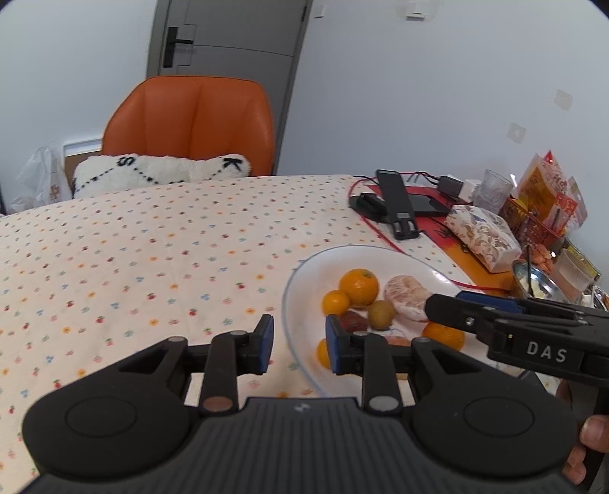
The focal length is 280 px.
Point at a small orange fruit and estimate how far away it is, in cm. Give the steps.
Pixel: (360, 285)
Edge pixels: (348, 271), (372, 301)
Span in pixels = sqrt((372 - 348)**2 + (301 - 271)**2) = 38 px
Real span ~ 3.7 cm
Distance = focal length * real span / span in pixels = 280 * 3.7 / 38 = 27.3 cm
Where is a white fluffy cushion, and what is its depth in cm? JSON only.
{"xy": [98, 175], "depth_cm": 53.8}
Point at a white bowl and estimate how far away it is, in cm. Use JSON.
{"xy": [320, 273], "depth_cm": 26.8}
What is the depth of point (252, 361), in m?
0.10
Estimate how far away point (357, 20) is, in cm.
99.5
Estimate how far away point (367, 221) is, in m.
0.43
